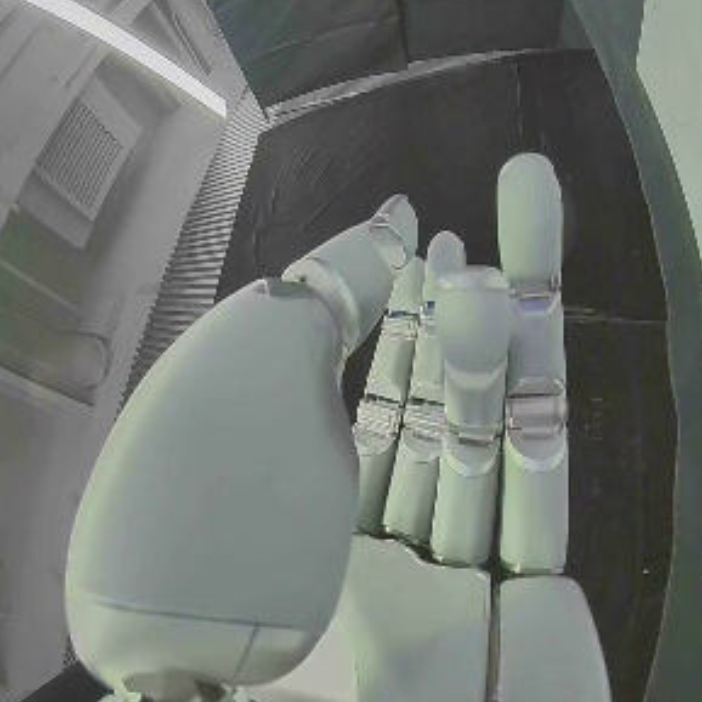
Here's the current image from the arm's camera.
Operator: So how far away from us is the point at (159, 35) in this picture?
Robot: From where the picture was taken, the point at (159, 35) is about 161.3 cm away.
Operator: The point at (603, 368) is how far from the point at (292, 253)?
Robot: The vector from the point at (292, 253) to the point at (603, 368) has a length of 88.7 cm.
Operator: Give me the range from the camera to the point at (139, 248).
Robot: From where the picture was taken, the point at (139, 248) is about 150.0 cm away.
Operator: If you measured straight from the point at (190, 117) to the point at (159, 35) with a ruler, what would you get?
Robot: A straight line from the point at (190, 117) to the point at (159, 35) would be 65.7 cm long.
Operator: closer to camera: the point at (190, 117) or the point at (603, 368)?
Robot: Out of the point at (190, 117) and the point at (603, 368), closest to the camera is the point at (603, 368).
